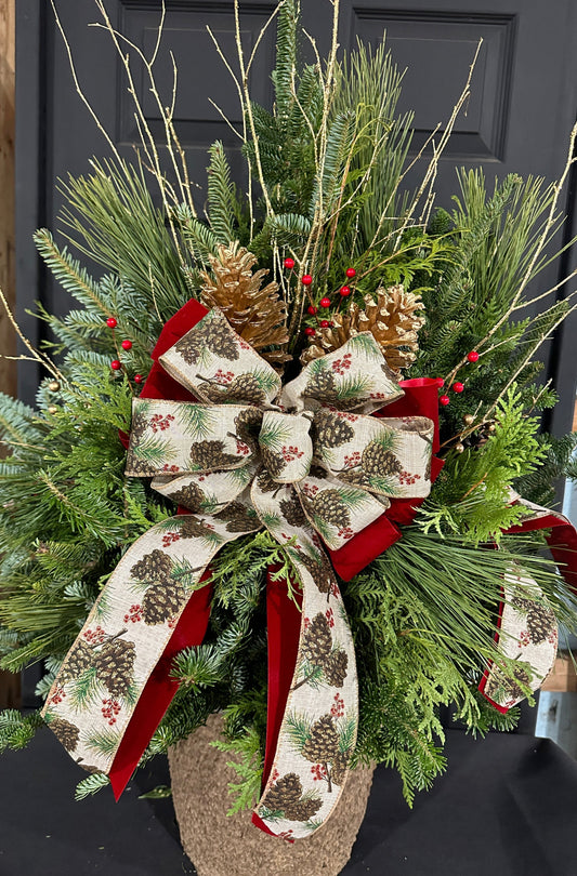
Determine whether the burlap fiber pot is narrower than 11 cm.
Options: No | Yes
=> No
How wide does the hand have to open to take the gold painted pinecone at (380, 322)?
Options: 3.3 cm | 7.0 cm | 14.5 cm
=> 7.0 cm
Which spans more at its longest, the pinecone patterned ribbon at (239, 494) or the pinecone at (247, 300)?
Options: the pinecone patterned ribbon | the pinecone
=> the pinecone patterned ribbon
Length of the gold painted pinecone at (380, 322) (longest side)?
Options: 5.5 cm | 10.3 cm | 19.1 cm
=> 10.3 cm
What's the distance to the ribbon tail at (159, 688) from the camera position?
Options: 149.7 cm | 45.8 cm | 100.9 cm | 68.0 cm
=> 68.0 cm
